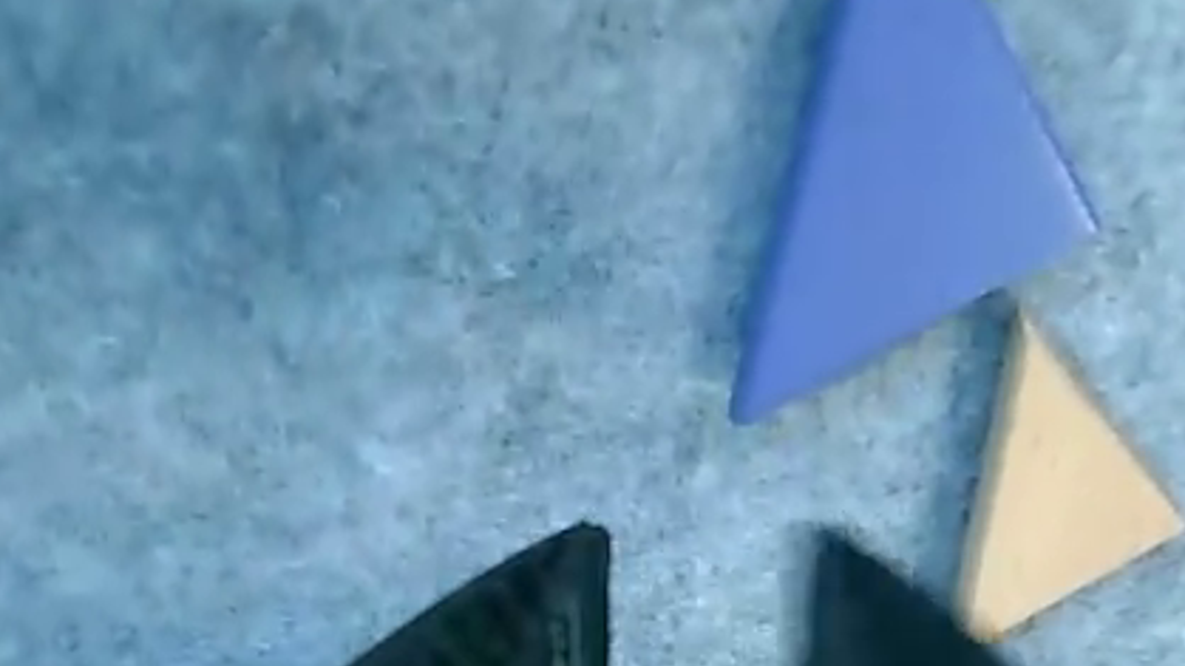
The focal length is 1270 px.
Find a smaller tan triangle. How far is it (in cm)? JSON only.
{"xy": [1070, 508], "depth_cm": 15.5}
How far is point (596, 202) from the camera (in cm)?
15.0
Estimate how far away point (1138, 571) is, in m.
0.17
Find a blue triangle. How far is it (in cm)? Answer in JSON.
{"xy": [931, 196], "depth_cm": 14.1}
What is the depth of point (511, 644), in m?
0.11
